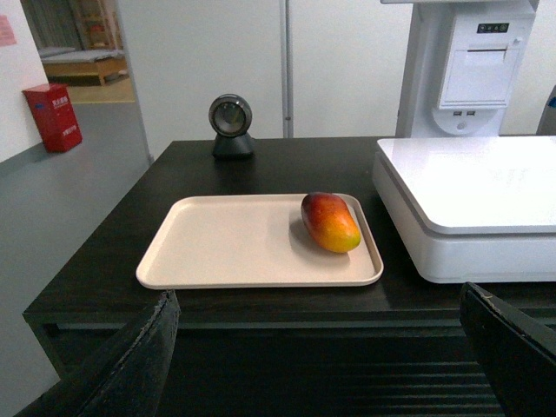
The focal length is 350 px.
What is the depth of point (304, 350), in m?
0.40
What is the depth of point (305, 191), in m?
0.63
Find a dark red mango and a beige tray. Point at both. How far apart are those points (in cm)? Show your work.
Dark red mango: at (330, 222), depth ≈ 44.2 cm
Beige tray: at (234, 248), depth ≈ 48.4 cm
Gap across the image ≈ 13.3 cm
Depth gap = 48.4 − 44.2 = 4.2 cm
Straight-line distance = √(gap across the image² + depth gap²) = √(13.3² + 4.2²) = 13.9 cm
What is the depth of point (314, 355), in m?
0.41
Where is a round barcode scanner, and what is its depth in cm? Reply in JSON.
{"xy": [232, 124], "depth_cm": 75.2}
